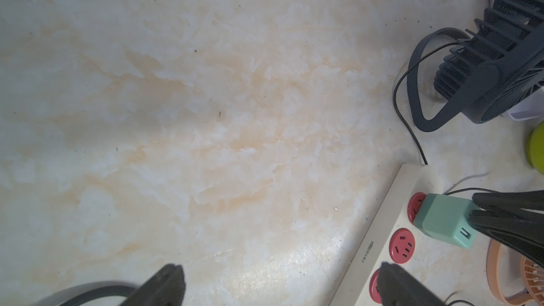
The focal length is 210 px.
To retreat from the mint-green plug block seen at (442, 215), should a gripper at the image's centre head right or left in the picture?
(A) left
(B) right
A
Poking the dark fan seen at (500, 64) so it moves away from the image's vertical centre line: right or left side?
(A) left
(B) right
A
